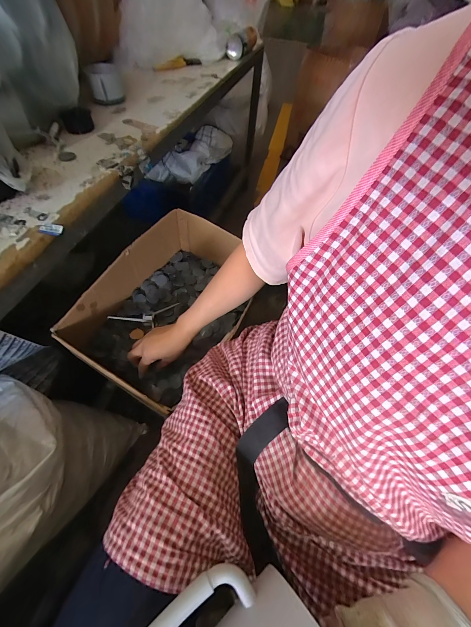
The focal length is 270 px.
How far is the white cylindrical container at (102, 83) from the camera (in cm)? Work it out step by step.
Edges: (98, 62), (113, 105)
True span ≈ 11.7 cm
Apparent span = √((113 − 98)² + (105 − 62)²) = 46 px
Depth = focal length × true span / apparent span = 270 × 11.7 / 46 = 68.7 cm
